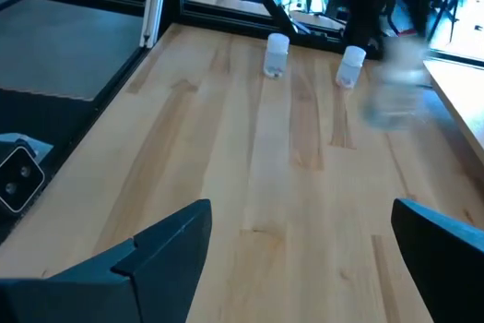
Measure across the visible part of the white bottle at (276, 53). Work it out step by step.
Physical size ~ 6.7 cm
Edge pixels: (273, 78), (279, 33)
Size in the image = sqrt((279 - 273)**2 + (78 - 33)**2) = 45 px
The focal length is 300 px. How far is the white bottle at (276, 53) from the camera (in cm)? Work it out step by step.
Depth = focal length * physical size / size in the image = 300 * 6.7 / 45 = 44.7 cm
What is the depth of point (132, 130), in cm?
34.8
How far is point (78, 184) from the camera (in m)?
0.286
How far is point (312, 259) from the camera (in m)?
0.273
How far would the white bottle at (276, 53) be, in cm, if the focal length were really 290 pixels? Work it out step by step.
Depth = focal length * physical size / size in the image = 290 * 6.7 / 45 = 43.2 cm
